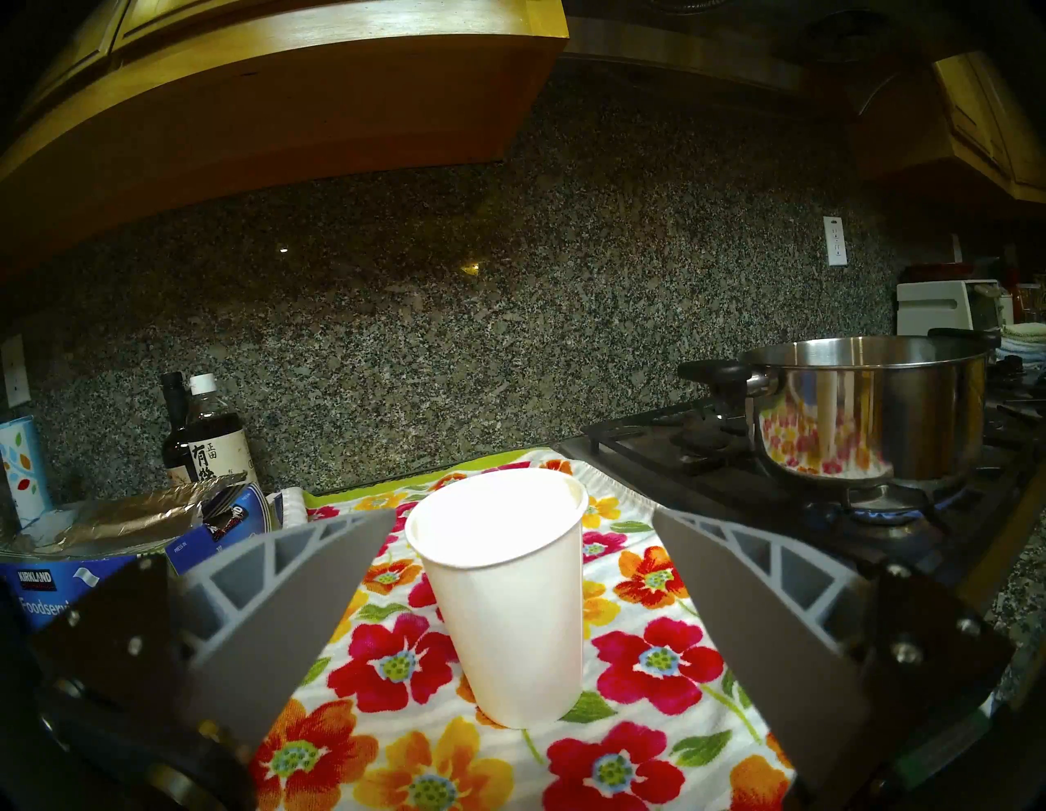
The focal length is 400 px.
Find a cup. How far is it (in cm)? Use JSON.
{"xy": [503, 596], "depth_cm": 14.7}
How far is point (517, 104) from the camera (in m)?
0.438
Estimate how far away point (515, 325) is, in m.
0.626
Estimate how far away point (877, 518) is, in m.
0.247
